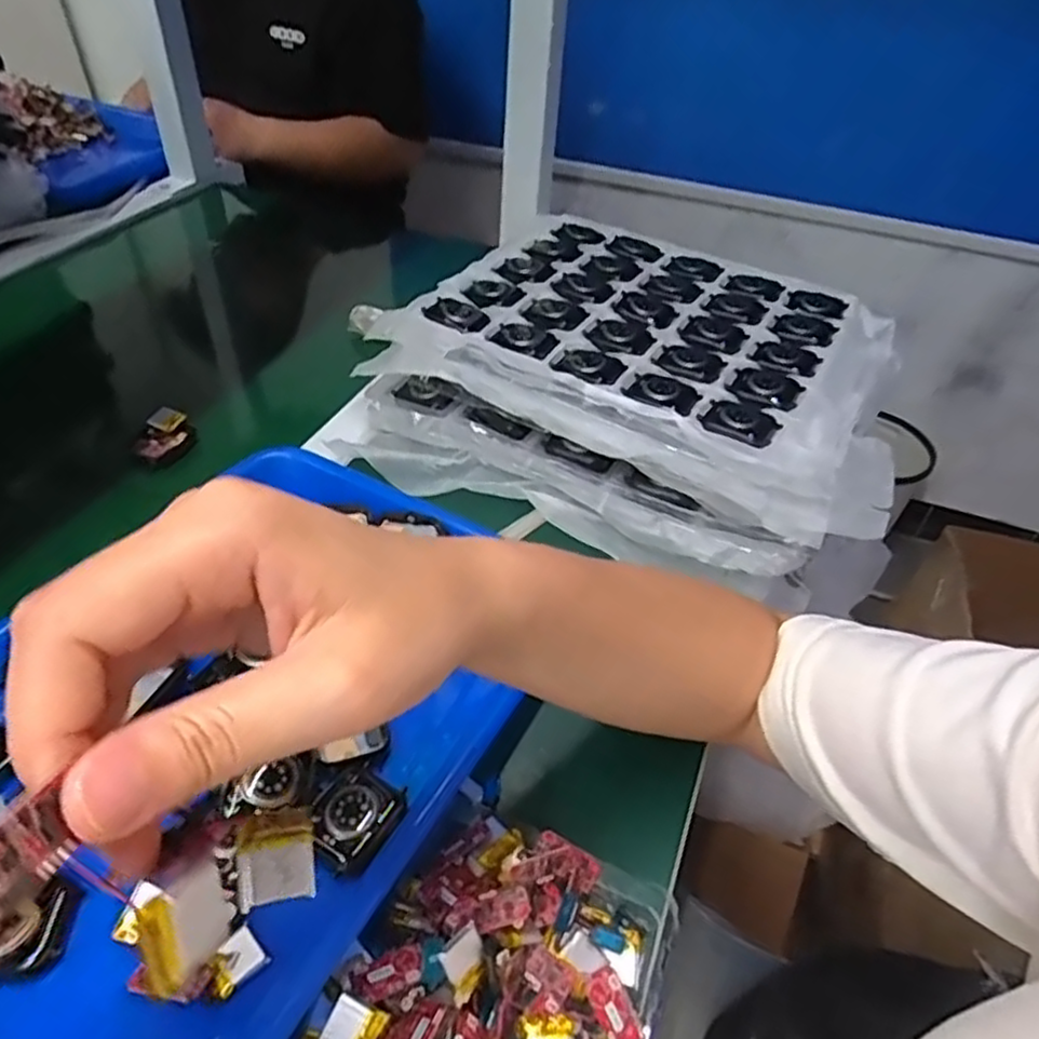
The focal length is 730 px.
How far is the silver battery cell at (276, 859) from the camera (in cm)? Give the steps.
Opposite edges: (276, 811), (276, 903)
Real size ≈ 2.3 cm
Apparent size = 903 - 811 = 92 px
Distance from the camera = focal length · real size / apparent size = 730 · 2.3 / 92 = 18.2 cm
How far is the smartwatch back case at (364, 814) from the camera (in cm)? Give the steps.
Opposite edges: (397, 789), (335, 873)
Real size ≈ 4.6 cm
Apparent size = √((397 - 335)² + (873 - 789)²) = 104 px
Distance from the camera = focal length · real size / apparent size = 730 · 4.6 / 104 = 32.3 cm
